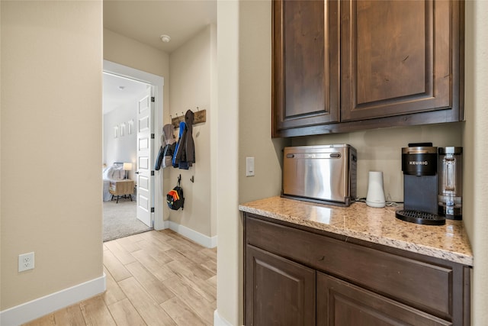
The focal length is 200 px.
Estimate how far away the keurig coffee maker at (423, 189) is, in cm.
99.2
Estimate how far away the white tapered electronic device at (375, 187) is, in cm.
118.7
